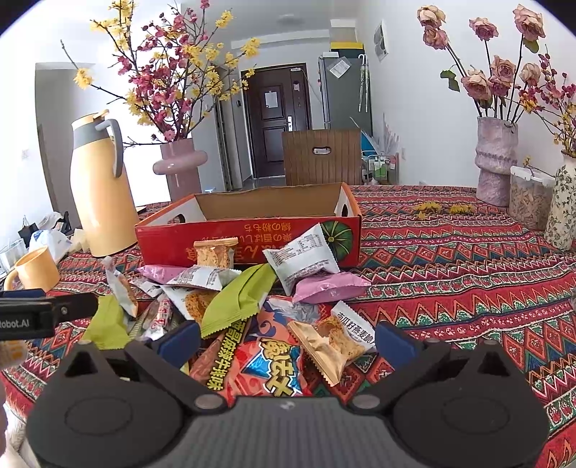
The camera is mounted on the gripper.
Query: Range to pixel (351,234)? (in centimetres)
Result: 32.4 centimetres
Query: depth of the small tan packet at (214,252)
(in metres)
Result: 0.328 metres
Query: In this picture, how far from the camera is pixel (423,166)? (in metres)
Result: 1.412 metres
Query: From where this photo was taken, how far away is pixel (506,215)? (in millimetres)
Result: 472 millimetres
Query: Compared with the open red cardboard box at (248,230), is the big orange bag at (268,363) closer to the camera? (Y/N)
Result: Y
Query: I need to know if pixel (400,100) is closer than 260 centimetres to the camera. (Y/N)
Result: Y
